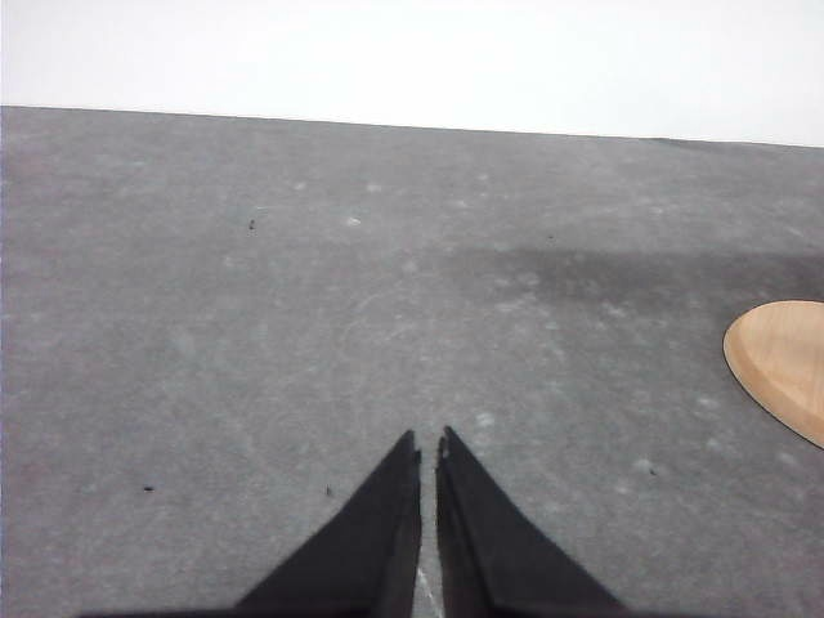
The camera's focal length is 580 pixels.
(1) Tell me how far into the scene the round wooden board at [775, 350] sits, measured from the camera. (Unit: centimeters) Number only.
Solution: 34.3
